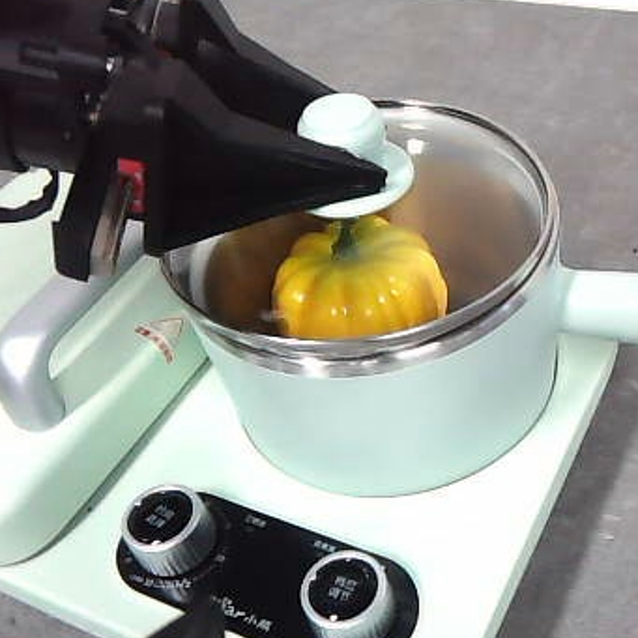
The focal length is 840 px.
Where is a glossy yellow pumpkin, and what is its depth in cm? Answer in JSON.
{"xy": [354, 279], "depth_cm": 37.3}
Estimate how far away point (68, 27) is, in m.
0.258
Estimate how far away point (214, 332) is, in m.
0.312
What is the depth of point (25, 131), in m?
0.271
